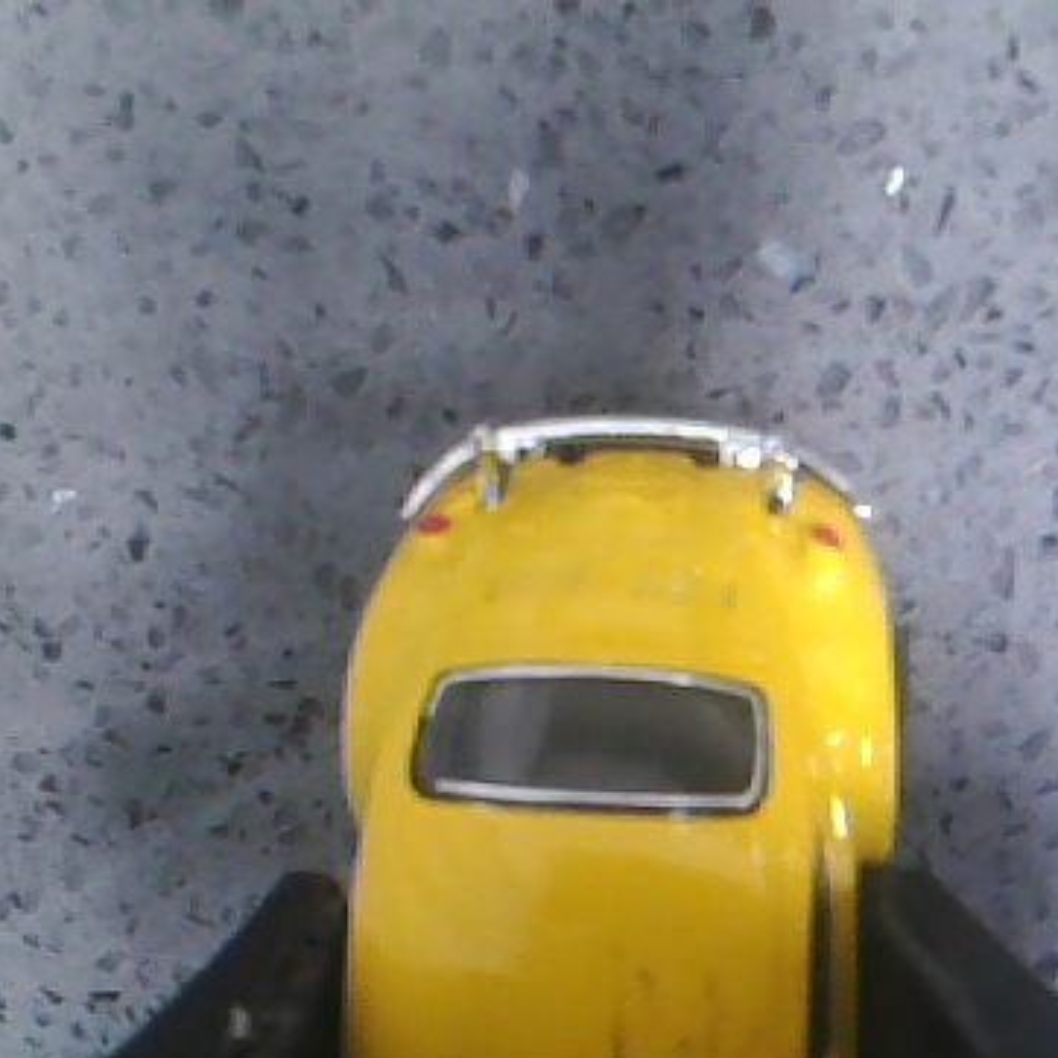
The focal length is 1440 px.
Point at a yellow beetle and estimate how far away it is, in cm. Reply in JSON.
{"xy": [618, 737], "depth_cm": 9.8}
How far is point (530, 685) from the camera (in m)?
0.100
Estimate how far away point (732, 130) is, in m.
0.124
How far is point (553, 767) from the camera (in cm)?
9.7
